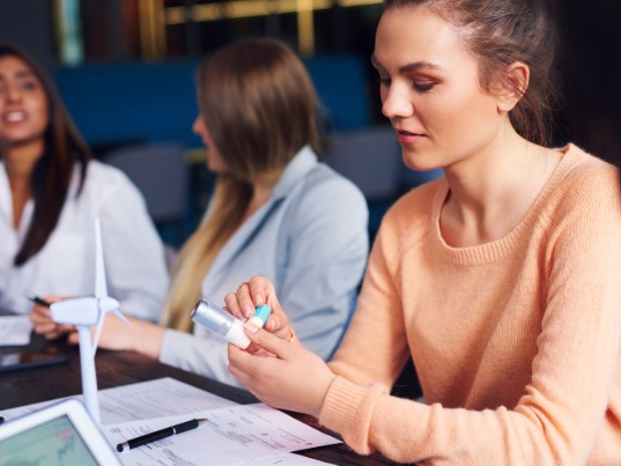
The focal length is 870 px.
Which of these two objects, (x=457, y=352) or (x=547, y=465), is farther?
(x=457, y=352)

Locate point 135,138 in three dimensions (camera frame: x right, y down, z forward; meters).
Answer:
(-1.36, -0.74, 6.90)

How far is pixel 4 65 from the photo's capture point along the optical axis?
2716 mm

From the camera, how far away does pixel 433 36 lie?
129 cm

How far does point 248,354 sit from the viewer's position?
3.99ft

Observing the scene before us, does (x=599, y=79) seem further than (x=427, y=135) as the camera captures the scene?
No

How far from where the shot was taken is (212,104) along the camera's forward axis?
7.13 ft

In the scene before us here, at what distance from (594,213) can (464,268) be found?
0.84 ft

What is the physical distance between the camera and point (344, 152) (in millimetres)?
5303

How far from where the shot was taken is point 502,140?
137 centimetres

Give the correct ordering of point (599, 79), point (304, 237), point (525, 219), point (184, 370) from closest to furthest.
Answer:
point (599, 79)
point (525, 219)
point (184, 370)
point (304, 237)

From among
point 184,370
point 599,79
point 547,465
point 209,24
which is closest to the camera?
point 599,79

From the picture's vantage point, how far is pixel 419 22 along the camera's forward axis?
1298 millimetres

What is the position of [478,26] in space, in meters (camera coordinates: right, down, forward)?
(0.25, -0.31, 1.30)

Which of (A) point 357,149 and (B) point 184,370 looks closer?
(B) point 184,370

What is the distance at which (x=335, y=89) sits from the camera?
854 centimetres

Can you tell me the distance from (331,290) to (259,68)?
61 centimetres

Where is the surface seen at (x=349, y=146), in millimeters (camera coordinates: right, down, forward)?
(240, -529, 5320)

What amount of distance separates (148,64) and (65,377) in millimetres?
6147

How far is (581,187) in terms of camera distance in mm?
1256

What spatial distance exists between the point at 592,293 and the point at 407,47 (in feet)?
1.48

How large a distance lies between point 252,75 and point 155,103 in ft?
17.9

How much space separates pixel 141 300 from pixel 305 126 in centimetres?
66
